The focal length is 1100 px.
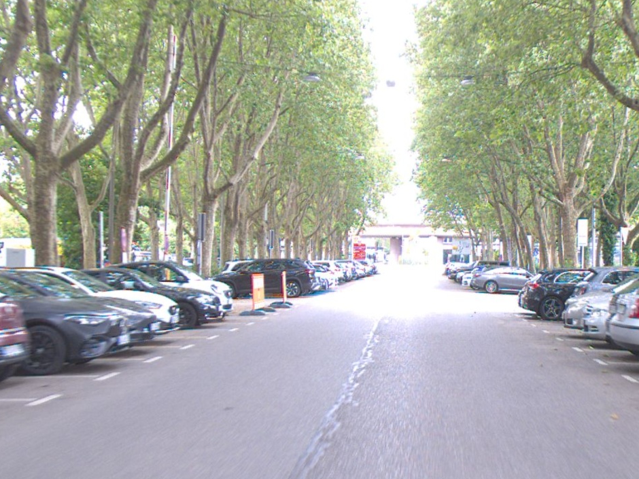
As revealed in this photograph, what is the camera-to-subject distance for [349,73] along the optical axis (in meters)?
52.4

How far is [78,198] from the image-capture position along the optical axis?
61.0 meters

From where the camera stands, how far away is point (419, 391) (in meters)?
12.8

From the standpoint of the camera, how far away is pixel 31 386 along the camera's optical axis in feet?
46.7

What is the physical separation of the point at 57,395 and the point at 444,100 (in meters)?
53.2

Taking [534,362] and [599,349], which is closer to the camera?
[534,362]

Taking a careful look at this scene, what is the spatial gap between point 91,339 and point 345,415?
5.88 meters

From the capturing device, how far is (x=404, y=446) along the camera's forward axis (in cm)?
888

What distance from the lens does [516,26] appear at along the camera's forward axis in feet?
108

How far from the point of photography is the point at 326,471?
25.5 ft

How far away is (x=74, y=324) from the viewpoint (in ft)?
50.9

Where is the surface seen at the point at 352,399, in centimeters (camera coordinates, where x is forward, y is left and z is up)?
(1203, -36, -167)

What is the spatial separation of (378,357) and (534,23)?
581 inches

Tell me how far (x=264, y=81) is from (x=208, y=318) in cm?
2640

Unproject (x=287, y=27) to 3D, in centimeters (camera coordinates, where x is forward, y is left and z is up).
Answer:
(4077, 114, 741)

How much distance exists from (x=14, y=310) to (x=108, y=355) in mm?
1878

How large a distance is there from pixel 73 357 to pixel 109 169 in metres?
49.9

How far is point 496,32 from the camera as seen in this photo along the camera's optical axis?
1294 inches

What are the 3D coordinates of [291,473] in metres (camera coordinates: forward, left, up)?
(7.72, 0.20, -1.56)
